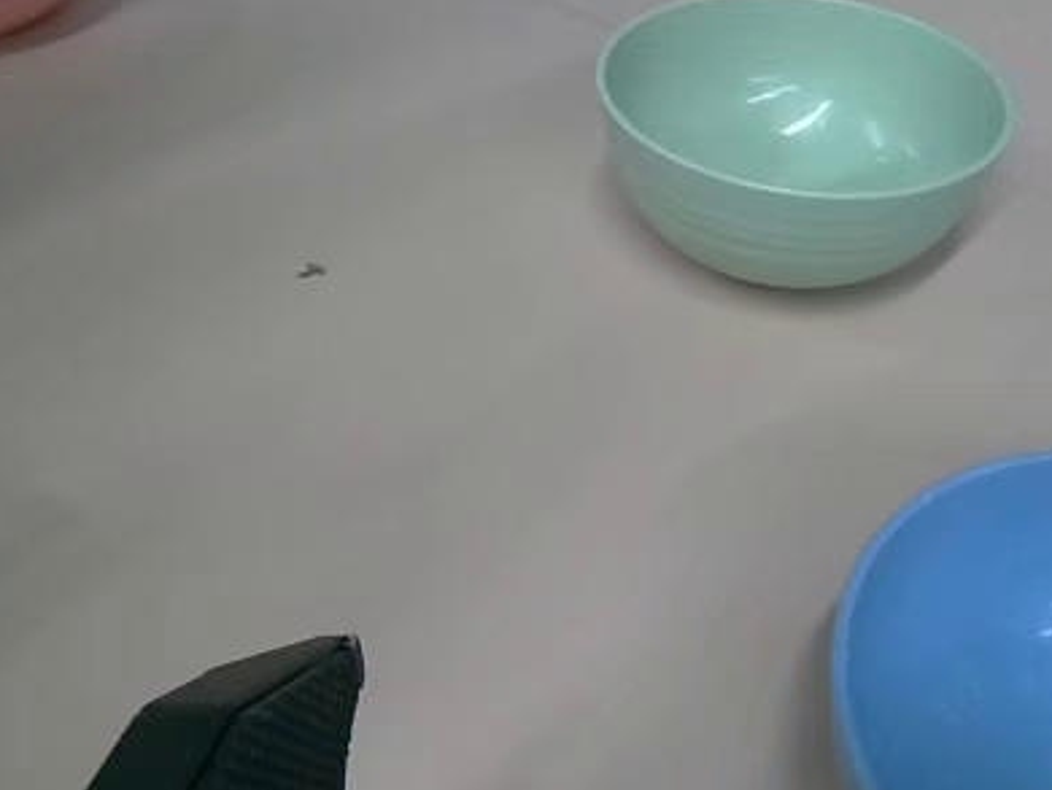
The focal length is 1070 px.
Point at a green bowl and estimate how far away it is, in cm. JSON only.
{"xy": [805, 141], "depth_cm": 38.8}
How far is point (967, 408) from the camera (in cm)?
31.5
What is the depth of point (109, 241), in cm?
35.0
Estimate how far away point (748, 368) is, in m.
0.32
